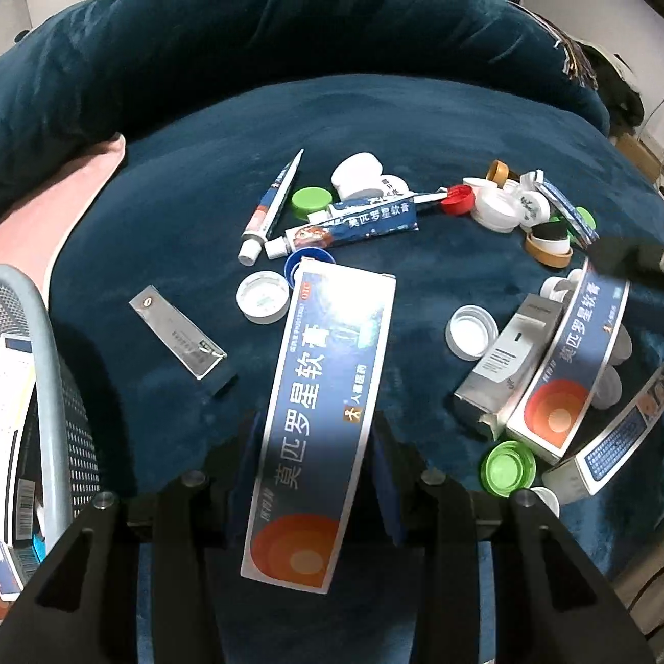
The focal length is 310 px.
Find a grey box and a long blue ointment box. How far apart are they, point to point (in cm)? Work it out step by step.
Grey box: pixel (508, 368), depth ≈ 13.8 cm
Long blue ointment box: pixel (319, 409), depth ≈ 10.0 cm
Offset in the image plane ≈ 9.6 cm
Depth offset = 13.8 - 10.0 = 3.8 cm
Distance = √(offset in the image plane² + depth offset²) = √(9.6² + 3.8²) = 10.3 cm
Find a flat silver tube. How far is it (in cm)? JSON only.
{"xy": [176, 332], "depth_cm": 15.4}
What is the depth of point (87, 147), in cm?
31.9
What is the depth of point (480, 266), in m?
0.191
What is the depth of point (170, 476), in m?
0.143
